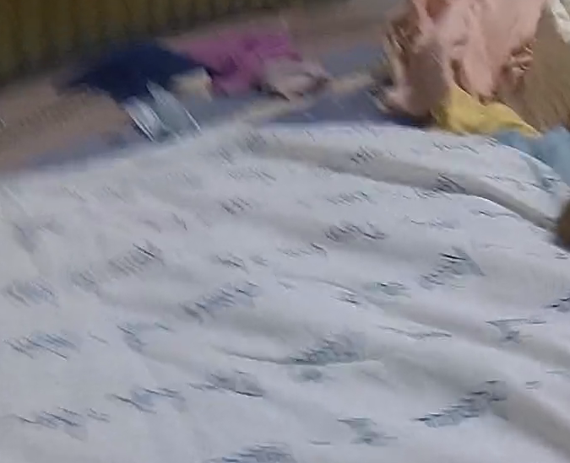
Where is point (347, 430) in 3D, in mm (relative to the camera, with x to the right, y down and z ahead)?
(30, 97, 298)

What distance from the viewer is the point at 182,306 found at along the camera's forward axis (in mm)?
399

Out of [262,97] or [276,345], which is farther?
[262,97]

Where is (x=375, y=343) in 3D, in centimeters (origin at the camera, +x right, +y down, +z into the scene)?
(5.1, 6.3, 35.0)

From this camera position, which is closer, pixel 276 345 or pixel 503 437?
pixel 503 437

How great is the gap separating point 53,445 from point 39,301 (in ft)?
0.445

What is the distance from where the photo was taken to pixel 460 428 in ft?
0.955

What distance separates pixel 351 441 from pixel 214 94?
2.628 feet

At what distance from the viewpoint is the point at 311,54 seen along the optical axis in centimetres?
130.6

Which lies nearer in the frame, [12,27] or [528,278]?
[528,278]

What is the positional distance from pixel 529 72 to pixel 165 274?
62.5cm

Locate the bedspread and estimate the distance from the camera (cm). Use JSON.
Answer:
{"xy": [258, 301], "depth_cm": 39.5}

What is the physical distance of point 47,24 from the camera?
1.284m

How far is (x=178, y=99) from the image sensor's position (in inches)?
37.66

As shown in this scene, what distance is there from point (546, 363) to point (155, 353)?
0.224 metres

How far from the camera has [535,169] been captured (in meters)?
0.535

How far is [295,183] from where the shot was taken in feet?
1.740

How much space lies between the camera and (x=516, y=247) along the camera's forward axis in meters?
0.416
